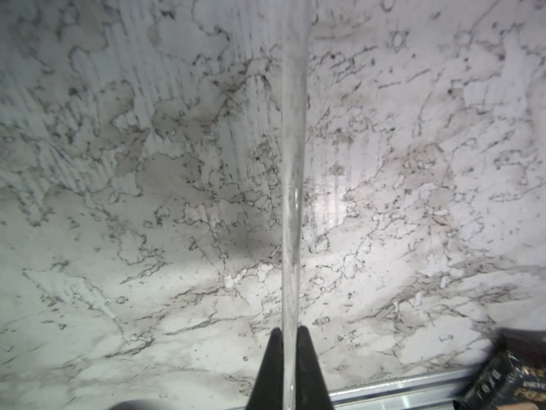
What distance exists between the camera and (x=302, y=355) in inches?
2.93

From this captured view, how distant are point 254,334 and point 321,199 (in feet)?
0.30

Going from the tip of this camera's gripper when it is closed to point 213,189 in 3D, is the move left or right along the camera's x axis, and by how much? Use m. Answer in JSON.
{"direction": "left", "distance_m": 0.031}

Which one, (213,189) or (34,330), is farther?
(34,330)

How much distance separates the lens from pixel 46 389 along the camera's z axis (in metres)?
0.15

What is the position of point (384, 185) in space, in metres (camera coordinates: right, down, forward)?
(0.055, -0.009, 0.109)

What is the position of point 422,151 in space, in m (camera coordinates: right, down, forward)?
(0.070, -0.023, 0.103)

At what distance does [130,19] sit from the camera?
0.08 m

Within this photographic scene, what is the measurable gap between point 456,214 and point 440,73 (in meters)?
0.07

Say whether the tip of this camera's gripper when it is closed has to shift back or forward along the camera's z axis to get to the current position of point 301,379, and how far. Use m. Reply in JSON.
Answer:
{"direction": "back", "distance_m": 0.028}

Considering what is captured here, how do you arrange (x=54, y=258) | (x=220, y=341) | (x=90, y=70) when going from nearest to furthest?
(x=90, y=70), (x=54, y=258), (x=220, y=341)

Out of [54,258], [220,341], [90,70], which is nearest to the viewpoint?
[90,70]

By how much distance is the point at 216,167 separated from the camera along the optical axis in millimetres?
103

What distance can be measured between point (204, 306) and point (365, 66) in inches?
5.38

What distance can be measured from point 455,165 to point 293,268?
93 mm

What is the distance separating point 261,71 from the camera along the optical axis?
9.0cm

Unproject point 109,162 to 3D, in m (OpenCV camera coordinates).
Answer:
(-0.068, -0.016, 0.100)

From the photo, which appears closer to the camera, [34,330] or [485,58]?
[485,58]

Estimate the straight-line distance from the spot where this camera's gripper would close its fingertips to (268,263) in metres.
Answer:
0.04

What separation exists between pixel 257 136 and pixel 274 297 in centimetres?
8.4

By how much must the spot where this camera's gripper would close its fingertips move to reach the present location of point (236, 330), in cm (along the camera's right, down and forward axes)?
(-2.6, 1.9, 4.7)

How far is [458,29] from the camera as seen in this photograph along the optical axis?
0.09 m

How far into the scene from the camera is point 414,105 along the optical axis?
96mm

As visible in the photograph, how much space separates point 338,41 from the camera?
87 mm

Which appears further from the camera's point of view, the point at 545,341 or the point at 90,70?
the point at 545,341

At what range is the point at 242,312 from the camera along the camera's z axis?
13.5 cm
